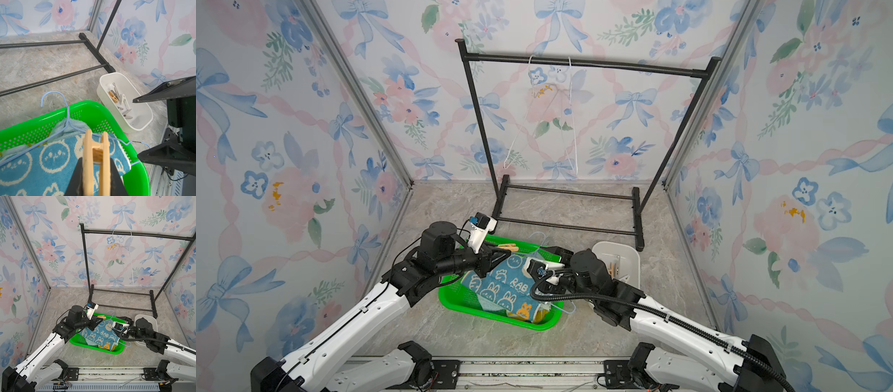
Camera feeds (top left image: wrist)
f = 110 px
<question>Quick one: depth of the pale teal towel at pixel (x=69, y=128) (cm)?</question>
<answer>25.2 cm</answer>
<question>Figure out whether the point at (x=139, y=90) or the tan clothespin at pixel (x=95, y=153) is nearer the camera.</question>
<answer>The tan clothespin at pixel (x=95, y=153)</answer>
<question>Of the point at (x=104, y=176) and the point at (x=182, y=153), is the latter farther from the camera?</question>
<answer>Yes</answer>
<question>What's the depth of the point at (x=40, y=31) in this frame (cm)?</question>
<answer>55.1 cm</answer>
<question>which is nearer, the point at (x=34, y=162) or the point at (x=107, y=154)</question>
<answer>The point at (x=107, y=154)</answer>
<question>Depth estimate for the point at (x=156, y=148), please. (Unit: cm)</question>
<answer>16.4 cm</answer>
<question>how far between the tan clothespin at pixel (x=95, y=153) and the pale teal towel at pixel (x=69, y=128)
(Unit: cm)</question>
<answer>17.9 cm</answer>
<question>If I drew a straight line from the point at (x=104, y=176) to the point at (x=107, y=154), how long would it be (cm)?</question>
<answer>1.7 cm</answer>
